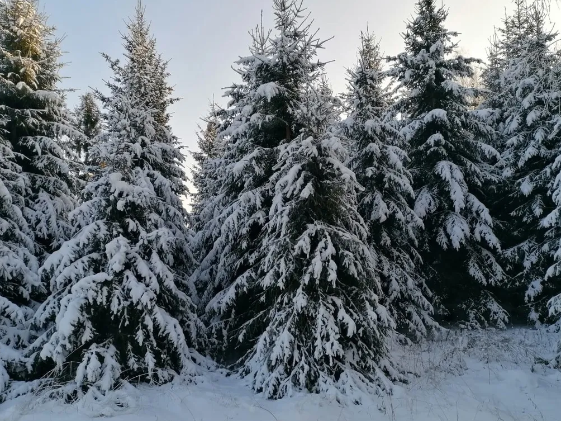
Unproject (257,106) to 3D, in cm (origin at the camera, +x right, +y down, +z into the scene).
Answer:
(-71, -315, 1033)

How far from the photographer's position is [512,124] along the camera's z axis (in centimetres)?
1455

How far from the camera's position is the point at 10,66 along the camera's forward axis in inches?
478

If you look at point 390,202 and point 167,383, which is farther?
point 390,202

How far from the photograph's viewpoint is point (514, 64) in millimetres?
15321

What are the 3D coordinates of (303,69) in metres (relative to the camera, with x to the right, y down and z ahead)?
(0.68, -4.18, 10.13)

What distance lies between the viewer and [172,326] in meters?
8.55

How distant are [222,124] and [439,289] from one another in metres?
10.3

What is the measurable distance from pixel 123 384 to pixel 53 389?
1.36 meters

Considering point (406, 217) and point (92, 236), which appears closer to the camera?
point (92, 236)

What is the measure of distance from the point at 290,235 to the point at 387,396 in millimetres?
4072

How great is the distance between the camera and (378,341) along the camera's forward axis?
837 cm

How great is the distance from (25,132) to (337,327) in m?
12.8

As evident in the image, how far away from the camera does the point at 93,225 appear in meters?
8.31

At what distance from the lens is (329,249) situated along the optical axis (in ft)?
25.9

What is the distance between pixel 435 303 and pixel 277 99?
9.48 m

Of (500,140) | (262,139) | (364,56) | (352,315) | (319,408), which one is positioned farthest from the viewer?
(500,140)

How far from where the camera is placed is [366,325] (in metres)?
8.00

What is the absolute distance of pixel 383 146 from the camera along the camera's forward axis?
12.1 meters

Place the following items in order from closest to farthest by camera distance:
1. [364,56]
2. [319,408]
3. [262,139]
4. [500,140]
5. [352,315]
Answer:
[319,408], [352,315], [262,139], [364,56], [500,140]

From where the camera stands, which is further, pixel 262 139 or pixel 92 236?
pixel 262 139

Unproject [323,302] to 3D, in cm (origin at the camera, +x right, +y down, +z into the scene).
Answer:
(98, 212, 789)

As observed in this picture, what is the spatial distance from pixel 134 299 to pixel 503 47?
71.3ft
